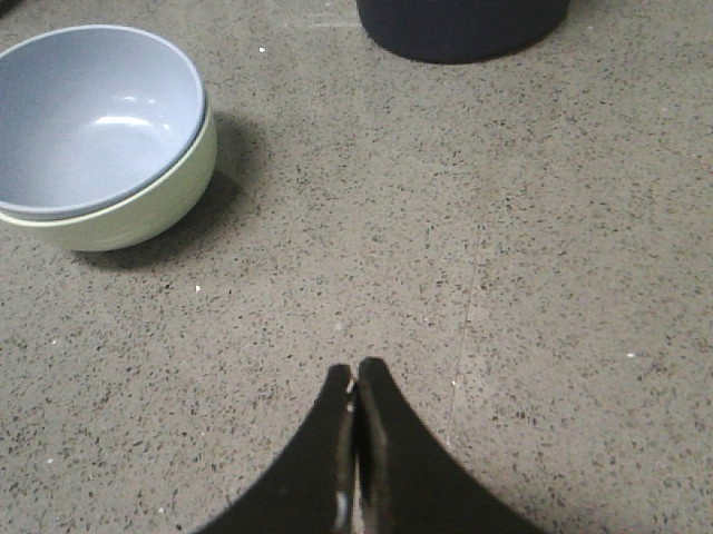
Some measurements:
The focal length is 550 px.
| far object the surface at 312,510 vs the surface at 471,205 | The surface at 471,205. |
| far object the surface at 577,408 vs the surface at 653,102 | The surface at 653,102. |
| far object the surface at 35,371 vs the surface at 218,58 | The surface at 218,58. |
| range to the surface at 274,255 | 309 mm. |
